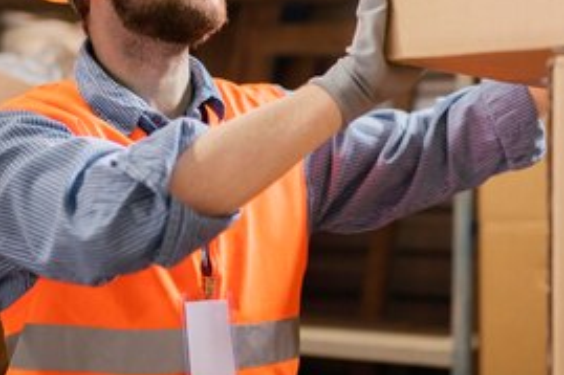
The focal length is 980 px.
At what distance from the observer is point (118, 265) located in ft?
3.79

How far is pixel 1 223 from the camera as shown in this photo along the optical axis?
134cm

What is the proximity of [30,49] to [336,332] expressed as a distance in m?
1.52

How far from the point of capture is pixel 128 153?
3.77 feet

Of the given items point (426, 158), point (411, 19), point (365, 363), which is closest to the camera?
point (411, 19)

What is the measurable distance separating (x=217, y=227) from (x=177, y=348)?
31 centimetres

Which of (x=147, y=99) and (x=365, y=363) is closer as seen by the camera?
(x=147, y=99)

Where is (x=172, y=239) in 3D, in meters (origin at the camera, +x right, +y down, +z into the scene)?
(-0.12, 0.06, 1.12)

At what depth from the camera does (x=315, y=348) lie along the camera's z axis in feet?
7.20

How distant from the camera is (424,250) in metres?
2.80

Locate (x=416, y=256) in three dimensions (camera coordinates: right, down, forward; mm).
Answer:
(385, 197, 2810)

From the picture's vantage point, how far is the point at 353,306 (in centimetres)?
287

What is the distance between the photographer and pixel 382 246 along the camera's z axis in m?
2.74

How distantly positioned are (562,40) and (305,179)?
0.77 metres

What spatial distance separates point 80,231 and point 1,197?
24cm

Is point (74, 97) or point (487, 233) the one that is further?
point (487, 233)

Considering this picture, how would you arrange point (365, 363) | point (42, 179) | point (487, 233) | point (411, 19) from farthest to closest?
point (365, 363) > point (487, 233) > point (42, 179) > point (411, 19)

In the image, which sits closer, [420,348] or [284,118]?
[284,118]

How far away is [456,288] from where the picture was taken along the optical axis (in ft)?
6.71

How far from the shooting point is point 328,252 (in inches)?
116

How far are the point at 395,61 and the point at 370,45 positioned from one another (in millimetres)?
33

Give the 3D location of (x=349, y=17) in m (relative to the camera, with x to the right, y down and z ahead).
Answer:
(0.19, -0.49, 2.80)

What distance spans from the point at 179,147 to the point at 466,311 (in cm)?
105
